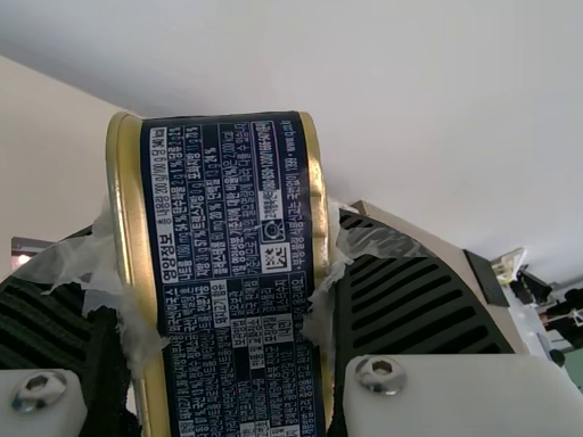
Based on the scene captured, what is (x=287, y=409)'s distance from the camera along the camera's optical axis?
0.350ft

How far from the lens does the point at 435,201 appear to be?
108.9 centimetres

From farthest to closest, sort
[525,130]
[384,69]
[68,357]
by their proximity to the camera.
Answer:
[525,130], [384,69], [68,357]

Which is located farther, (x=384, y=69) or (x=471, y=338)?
(x=384, y=69)

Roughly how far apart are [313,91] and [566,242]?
139.5cm

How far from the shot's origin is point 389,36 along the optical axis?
580 mm

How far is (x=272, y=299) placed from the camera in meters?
0.102

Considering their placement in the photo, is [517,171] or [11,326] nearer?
[11,326]

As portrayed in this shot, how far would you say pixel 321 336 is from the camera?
0.105 meters

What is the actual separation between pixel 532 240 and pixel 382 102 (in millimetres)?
1110

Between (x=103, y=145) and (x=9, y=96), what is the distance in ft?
0.331

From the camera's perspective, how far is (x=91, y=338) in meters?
0.082

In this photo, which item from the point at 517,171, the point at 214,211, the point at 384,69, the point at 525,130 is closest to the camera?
the point at 214,211

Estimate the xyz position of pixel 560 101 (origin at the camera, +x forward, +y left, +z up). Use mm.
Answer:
(798, -481, 209)

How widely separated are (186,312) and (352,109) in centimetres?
64.9

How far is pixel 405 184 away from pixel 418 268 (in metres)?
0.906

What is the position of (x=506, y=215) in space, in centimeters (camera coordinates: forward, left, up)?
(127.8, -61.0, 0.9)

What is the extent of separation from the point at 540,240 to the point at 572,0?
3.783ft

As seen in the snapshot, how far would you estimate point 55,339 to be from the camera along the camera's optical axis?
0.267 ft

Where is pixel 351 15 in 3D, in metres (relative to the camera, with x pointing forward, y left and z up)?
(0.542, -0.073, 0.251)

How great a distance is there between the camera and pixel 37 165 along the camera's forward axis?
16.14 inches

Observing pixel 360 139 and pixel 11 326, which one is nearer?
pixel 11 326

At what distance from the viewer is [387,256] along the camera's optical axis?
10.5cm
